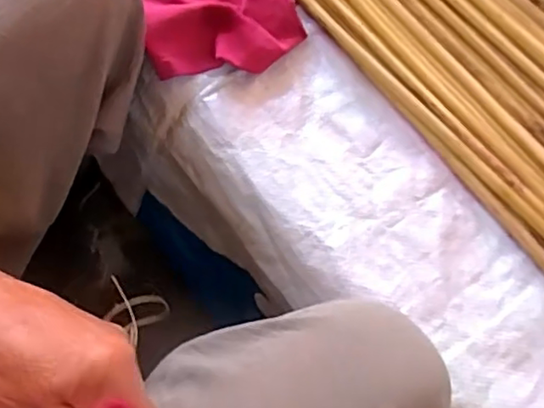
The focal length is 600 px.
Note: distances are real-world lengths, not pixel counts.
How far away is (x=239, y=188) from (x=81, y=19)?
0.580ft

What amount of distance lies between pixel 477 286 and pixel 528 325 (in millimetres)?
40

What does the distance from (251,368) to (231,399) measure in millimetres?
22

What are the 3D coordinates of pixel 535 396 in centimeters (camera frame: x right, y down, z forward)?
(16.8, 12.3, 45.9)

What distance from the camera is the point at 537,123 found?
1.681ft

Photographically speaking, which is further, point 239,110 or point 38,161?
point 239,110

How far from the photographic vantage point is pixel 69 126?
1.311ft

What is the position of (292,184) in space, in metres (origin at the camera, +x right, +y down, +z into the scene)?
(0.012, -0.017, 0.473)

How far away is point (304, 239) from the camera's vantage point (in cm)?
46.2

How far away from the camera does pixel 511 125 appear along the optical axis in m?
0.512

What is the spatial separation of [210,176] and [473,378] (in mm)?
227

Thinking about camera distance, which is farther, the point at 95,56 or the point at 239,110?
the point at 239,110

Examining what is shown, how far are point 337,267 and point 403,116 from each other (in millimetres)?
141

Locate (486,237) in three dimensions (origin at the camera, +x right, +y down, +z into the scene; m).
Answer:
(0.156, 0.021, 0.496)

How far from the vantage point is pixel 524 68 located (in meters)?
0.521

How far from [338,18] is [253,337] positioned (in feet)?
0.899

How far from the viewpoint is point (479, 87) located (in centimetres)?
51.6

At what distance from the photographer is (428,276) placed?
469 mm

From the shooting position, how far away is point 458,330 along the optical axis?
46.1 centimetres

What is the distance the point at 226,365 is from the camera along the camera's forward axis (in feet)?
1.253
